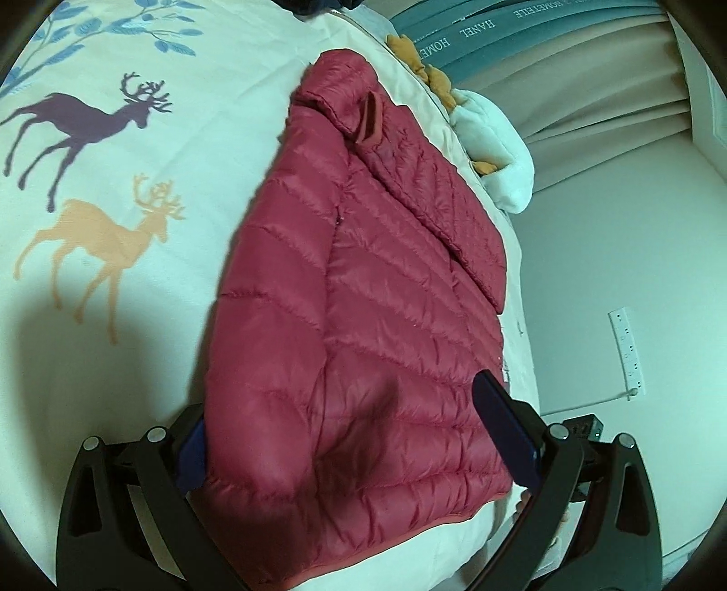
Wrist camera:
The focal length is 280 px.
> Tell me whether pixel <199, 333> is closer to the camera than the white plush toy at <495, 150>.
yes
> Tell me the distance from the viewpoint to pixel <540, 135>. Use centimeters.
approx. 112.0 centimeters
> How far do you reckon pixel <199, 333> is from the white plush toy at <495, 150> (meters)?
approx. 0.943 meters
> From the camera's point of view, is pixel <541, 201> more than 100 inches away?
no
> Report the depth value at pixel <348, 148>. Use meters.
approx. 0.208 meters
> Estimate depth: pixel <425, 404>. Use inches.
approx. 6.0 inches
